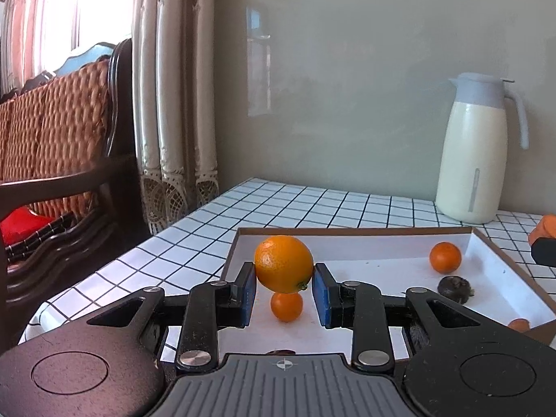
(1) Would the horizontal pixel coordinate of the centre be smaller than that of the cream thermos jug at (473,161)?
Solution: yes
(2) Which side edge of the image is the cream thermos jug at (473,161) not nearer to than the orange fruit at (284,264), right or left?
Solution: left
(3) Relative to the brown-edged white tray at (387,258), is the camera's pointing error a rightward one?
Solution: no
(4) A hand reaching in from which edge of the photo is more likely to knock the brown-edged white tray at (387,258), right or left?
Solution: right
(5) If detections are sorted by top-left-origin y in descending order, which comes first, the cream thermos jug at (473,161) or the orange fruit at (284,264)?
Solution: the orange fruit
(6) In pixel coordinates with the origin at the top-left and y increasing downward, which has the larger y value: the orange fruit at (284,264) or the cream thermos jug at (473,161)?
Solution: the orange fruit
